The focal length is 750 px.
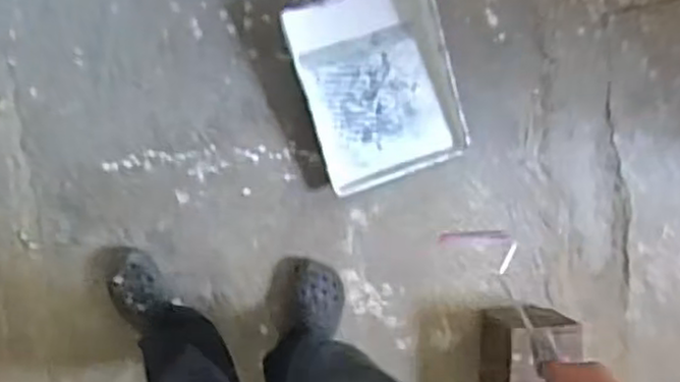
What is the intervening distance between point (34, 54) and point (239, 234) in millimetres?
479

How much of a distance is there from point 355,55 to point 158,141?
15.28 inches

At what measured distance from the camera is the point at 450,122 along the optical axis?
4.601 ft

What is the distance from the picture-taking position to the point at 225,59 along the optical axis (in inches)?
53.12

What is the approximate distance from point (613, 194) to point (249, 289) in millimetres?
757

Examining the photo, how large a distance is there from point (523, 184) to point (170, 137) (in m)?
0.685

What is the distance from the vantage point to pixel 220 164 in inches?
53.97

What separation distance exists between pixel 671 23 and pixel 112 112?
1090 mm

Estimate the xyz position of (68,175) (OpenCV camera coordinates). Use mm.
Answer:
(-483, -27, 1322)

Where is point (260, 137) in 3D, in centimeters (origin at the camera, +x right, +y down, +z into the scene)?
(-14.7, -9.9, 137.7)

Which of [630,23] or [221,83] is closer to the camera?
[221,83]

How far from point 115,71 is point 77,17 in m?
0.110

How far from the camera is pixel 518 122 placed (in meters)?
1.470

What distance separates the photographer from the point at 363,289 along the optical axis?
1.437 metres

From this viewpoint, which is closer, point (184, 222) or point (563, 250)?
point (184, 222)

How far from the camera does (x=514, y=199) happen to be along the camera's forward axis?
1.476 meters

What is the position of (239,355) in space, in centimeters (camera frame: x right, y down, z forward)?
(-18.3, 30.0, 136.0)

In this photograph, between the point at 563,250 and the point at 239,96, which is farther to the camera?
the point at 563,250

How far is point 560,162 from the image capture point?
1503mm

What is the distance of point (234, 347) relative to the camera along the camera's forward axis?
1.358 meters

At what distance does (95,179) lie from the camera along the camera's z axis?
52.33 inches
